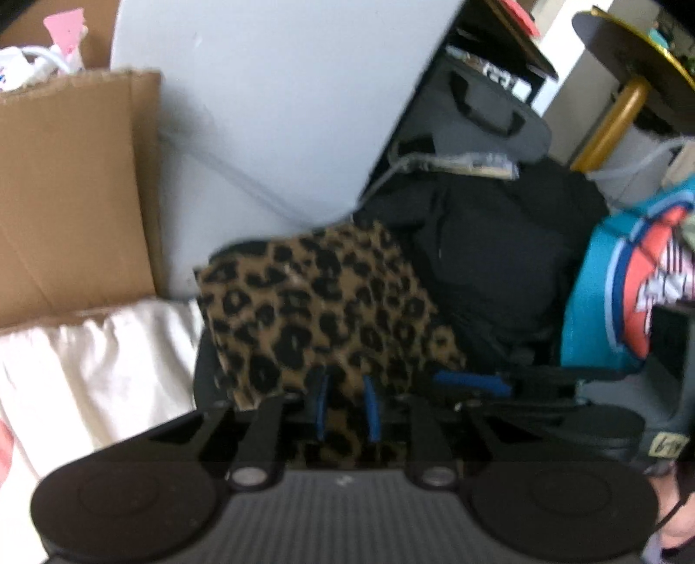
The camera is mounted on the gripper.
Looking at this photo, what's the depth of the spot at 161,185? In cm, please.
20.4 centimetres

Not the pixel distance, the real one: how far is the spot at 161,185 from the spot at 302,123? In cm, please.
12.1 centimetres

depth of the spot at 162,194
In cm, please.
21.0 centimetres

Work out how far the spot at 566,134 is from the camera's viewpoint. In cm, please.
141.7 centimetres

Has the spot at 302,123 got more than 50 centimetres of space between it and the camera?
no

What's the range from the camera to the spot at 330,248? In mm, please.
265 millimetres

